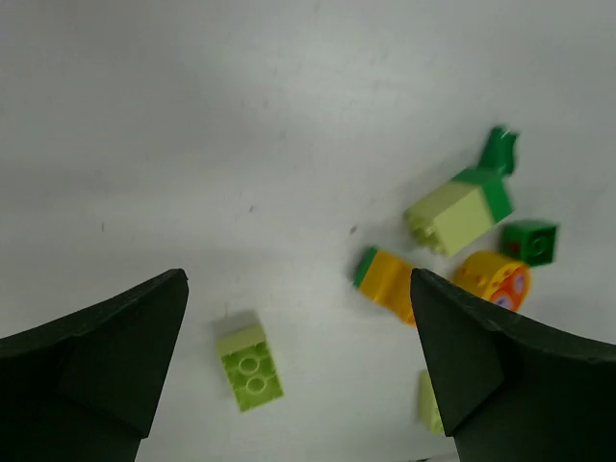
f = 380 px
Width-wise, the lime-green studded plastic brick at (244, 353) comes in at 3 centimetres.
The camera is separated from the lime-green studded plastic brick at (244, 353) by 24 centimetres.
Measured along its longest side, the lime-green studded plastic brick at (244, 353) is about 5 centimetres.
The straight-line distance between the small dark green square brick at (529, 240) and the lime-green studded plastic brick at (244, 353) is 22 centimetres.
